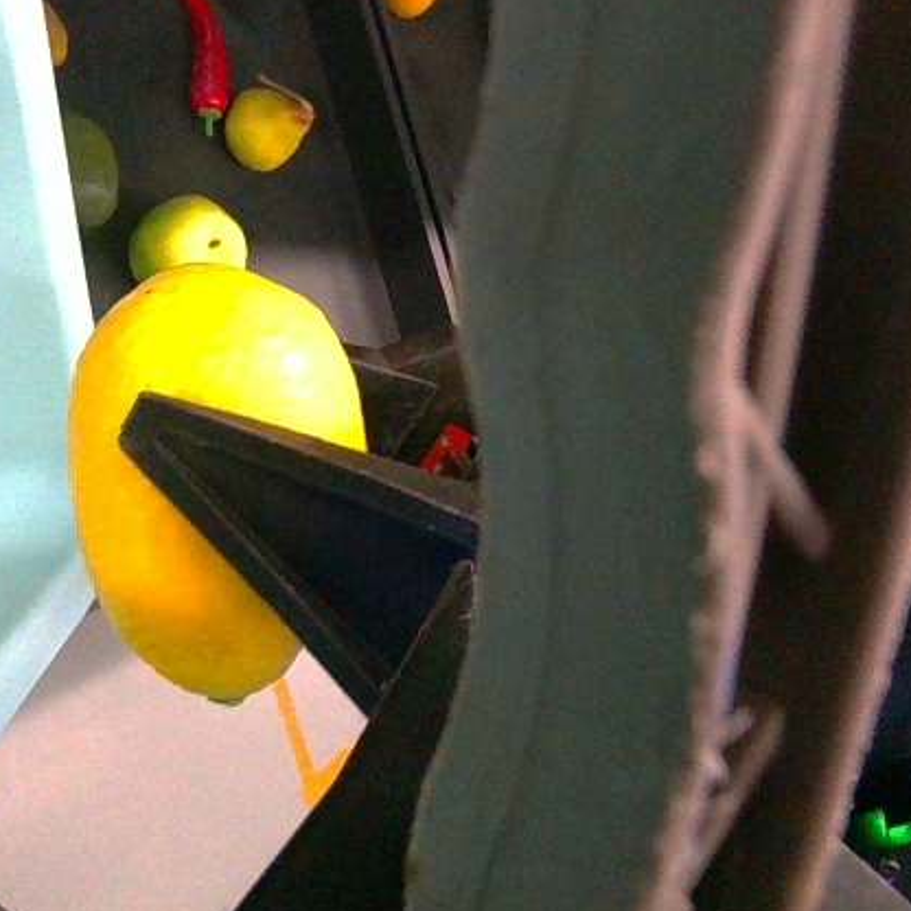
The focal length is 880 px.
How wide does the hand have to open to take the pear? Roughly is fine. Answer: Around 7 centimeters across.
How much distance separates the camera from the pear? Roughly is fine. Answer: I'd say 76 centimeters.
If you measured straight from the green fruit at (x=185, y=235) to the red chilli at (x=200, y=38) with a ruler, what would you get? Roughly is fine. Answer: Just about 24 centimeters.
